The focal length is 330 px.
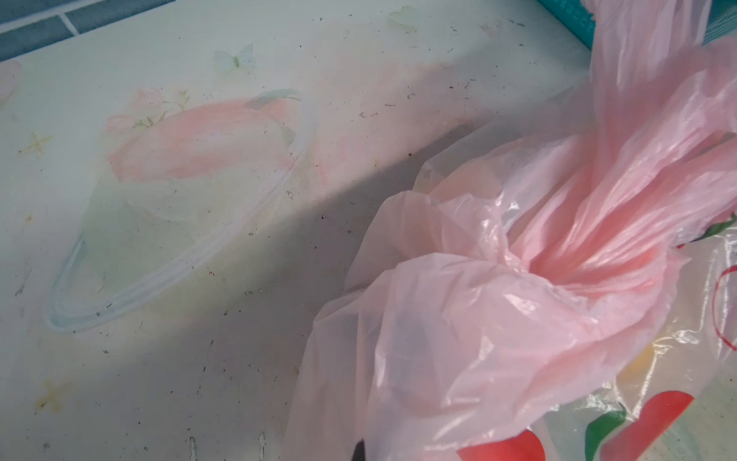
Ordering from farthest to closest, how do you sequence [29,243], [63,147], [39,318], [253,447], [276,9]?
1. [276,9]
2. [63,147]
3. [29,243]
4. [39,318]
5. [253,447]

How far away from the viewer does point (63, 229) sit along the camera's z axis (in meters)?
0.278

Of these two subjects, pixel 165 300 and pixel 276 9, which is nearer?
pixel 165 300

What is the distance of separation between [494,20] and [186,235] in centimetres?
40.3

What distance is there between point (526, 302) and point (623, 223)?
0.171 ft

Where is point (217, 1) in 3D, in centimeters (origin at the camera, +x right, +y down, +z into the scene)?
(-17.3, -24.2, 40.5)

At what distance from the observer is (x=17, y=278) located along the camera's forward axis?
0.852 ft

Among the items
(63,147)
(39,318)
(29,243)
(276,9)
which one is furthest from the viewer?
(276,9)

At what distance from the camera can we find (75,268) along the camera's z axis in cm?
26.4

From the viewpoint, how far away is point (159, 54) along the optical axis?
1.204ft

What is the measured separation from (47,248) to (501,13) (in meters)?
0.512

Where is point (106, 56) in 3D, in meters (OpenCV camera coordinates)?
(-0.272, -0.168, 0.363)

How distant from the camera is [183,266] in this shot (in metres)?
0.267

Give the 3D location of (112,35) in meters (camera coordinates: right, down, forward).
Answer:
(-0.274, -0.193, 0.375)

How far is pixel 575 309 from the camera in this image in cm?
9.4

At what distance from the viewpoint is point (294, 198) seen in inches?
11.70

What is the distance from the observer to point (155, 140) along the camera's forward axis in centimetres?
32.1

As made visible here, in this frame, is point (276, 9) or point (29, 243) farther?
point (276, 9)

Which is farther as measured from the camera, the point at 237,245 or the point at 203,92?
the point at 203,92

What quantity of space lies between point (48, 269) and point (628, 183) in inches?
14.91

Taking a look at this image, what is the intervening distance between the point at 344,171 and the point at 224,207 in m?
0.110

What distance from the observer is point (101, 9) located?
0.396 metres

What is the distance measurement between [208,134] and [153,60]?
113 mm
